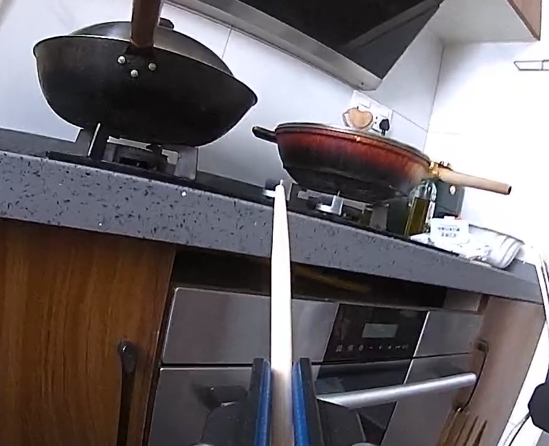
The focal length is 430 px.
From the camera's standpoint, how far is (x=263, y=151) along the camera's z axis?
1048 millimetres

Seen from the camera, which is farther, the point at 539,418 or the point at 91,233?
the point at 91,233

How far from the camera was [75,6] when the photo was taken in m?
0.73

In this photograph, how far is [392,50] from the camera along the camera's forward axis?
1.07 meters

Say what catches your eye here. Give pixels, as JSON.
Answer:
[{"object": "pale wooden chopstick", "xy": [280, 286]}]

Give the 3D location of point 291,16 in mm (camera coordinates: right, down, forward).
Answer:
(40, -496, 931)

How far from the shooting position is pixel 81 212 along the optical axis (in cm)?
27.4

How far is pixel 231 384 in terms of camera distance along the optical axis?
40.4 centimetres

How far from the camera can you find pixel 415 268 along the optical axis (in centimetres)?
49.9

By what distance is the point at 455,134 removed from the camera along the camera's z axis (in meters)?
1.30

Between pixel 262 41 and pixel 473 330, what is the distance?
807 millimetres

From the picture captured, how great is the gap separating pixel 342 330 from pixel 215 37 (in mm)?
743

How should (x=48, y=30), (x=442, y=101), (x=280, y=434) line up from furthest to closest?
(x=442, y=101), (x=48, y=30), (x=280, y=434)

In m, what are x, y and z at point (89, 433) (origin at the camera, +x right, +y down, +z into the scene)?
(-0.169, 0.186, 0.323)

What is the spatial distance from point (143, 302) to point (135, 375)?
0.224ft

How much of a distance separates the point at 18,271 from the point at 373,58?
3.407 feet

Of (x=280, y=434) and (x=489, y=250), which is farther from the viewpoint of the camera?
(x=489, y=250)

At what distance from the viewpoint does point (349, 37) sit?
101.5cm
